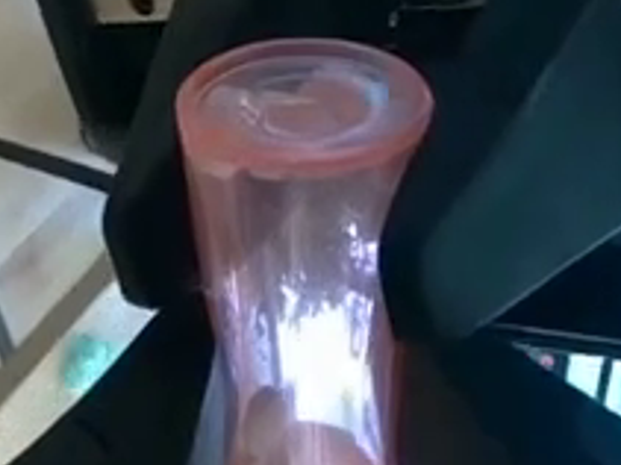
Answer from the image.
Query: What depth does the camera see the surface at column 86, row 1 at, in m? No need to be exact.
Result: 0.19 m.
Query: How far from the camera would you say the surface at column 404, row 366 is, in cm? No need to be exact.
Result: 9 cm.
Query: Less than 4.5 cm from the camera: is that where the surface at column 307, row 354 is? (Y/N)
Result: N.
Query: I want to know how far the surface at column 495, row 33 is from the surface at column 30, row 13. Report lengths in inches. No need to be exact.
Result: 17 in.
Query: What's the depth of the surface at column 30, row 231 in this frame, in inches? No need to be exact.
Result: 21 in.
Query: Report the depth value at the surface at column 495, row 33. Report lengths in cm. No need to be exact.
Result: 10 cm.
